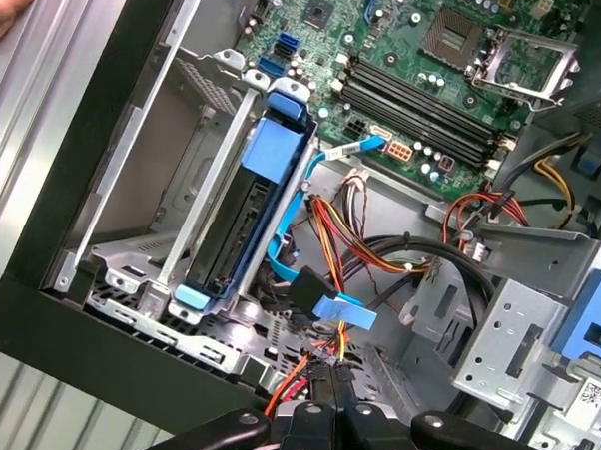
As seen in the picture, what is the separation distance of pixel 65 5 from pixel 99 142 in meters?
0.255

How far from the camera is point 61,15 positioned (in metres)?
0.343

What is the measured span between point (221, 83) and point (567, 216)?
26.6 centimetres

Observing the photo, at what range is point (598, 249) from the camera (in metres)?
0.196

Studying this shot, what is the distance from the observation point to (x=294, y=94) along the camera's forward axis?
19.1cm

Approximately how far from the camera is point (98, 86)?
0.176m

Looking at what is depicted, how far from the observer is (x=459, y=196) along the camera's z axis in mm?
336

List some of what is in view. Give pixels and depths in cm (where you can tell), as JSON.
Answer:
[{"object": "blue data cable plug", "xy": [339, 309]}, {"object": "disk", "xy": [238, 220], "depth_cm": 20.1}]

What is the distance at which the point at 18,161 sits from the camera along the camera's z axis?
348 millimetres

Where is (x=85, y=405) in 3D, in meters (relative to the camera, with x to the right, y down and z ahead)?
(-0.200, 0.168, 0.359)

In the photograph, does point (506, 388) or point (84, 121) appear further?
point (506, 388)

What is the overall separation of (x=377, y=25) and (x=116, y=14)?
22.8cm

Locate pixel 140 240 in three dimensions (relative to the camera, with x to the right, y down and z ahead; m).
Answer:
(-0.108, 0.011, 0.263)

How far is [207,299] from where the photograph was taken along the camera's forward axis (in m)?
0.194

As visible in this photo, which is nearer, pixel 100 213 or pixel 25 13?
pixel 100 213

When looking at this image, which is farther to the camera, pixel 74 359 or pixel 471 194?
pixel 471 194

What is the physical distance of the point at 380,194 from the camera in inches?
13.67

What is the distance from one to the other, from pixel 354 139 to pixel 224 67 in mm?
159
